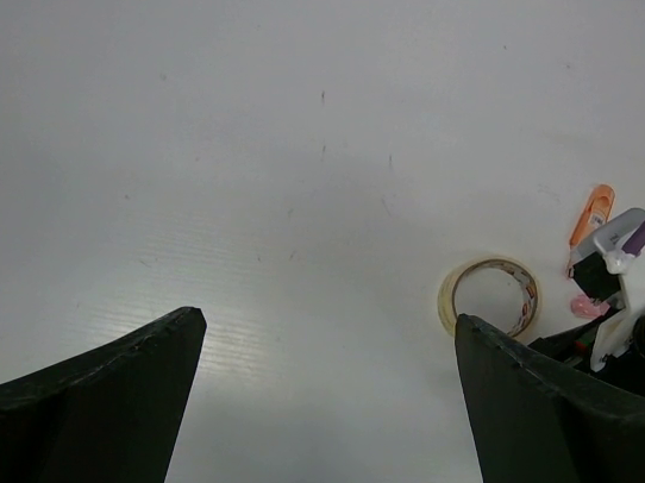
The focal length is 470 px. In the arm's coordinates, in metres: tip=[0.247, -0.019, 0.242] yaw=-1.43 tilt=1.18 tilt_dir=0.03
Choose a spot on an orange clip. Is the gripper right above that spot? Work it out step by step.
Orange clip: pixel (592, 212)
Spot straight below the gripper: (262, 371)
Error right in the image: about 0.326 m
Error up in the image: about 0.168 m
Image right, in the arm's axes = (cos(yaw), sin(yaw)) = (cos(-1.43), sin(-1.43)) = (0.140, -0.990)
Image up, in the arm's axes = (-sin(yaw), cos(yaw)) = (0.990, 0.140)
Move = error right * image right + error up * image up = 0.326 * (0.140, -0.990) + 0.168 * (0.990, 0.140) = (0.212, -0.299) m
New position = tip + move = (0.247, -0.019) + (0.212, -0.299) = (0.459, -0.318) m
Length of the move = sqrt(0.212^2 + (-0.299)^2) = 0.367 m
Lined up (within 0.02 m)? 0.367 >= 0.02, so no
